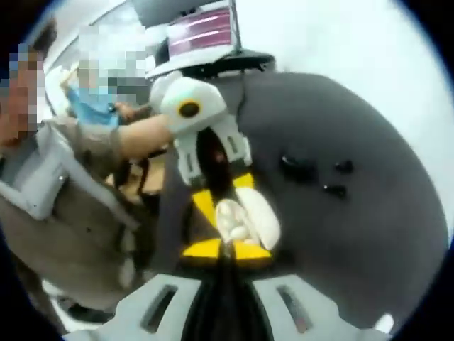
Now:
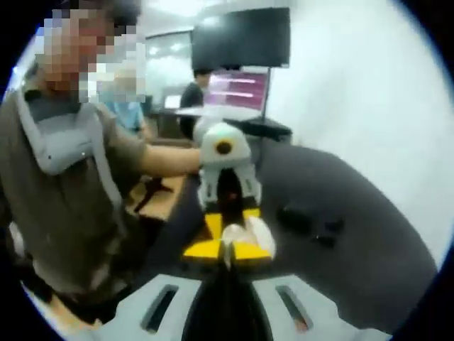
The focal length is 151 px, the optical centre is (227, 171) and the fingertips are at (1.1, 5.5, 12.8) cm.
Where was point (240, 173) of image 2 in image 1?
[220, 131]
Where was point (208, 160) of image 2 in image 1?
[177, 129]
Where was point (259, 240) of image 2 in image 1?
[256, 219]
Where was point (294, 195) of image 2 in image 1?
[290, 136]
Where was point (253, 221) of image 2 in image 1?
[246, 197]
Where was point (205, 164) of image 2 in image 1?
[176, 133]
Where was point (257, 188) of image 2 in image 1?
[244, 145]
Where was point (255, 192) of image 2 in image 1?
[242, 152]
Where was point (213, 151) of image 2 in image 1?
[179, 117]
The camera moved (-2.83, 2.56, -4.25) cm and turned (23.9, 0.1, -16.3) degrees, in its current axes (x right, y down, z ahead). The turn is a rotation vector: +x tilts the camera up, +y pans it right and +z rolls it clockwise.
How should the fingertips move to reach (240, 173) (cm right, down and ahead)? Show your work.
Match in image 1: (220, 131)
Lens distortion: small
Corrected for the turn = (220, 131) rotated by (-23.9, -0.1, 16.3) degrees = (222, 194)
Disparity in y = 194 - 173 = 21 px
Pixels from centre = 194 - 171 = 23 px
Depth = (focal length * move down - pixels from centre * move ahead) / disparity = (151 * 2.56 - 23 * (-4.25)) / 21 = (386.56 - (-97.75)) / 21 = 484.31 / 21 = 23.1 cm
Right of the camera = (x - centre x) * depth / focal length = (240 - 227) * 23.1 / 151 = 2.0 cm
Down from the camera = (y - centre y) * depth / focal length = (173 - 171) * 23.1 / 151 = 0.3 cm
From the fingertips = (right, down, depth) - fingertips = (2.0, 0.3, 23.1) - (1.1, 5.5, 12.8) = (0.9, -5.2, 10.3) cm
Between the fingers? no
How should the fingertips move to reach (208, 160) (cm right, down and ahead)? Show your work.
Match in image 1: (177, 129)
Lens distortion: too large to triangulate
Depth by eye: about 22.7 cm
Right of the camera = (x - centre x) * depth / focal length = (208 - 227) * 22.7 / 151 = -2.9 cm
Down from the camera = (y - centre y) * depth / focal length = (160 - 171) * 22.7 / 151 = -1.7 cm
From the fingertips = (right, down, depth) - fingertips = (-2.9, -1.7, 22.7) - (1.1, 5.5, 12.8) = (-4.0, -7.2, 9.9) cm
Between the fingers? no
